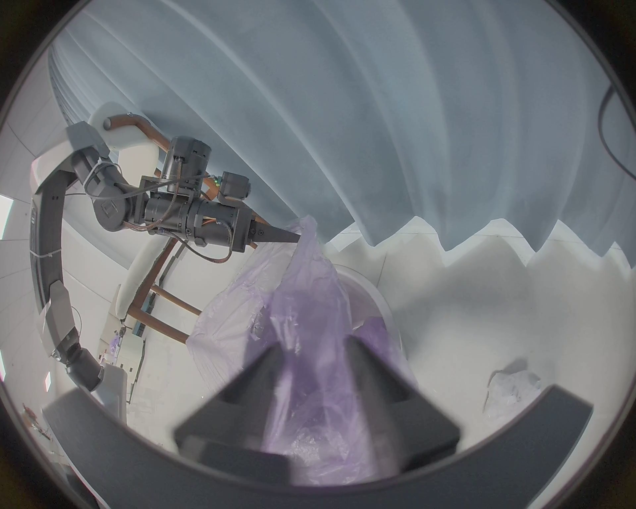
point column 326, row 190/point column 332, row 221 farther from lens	point column 332, row 221
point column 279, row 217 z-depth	614 mm
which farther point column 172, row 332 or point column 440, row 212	point column 172, row 332
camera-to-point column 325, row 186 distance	433 mm
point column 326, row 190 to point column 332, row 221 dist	106 mm
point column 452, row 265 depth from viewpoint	337 mm
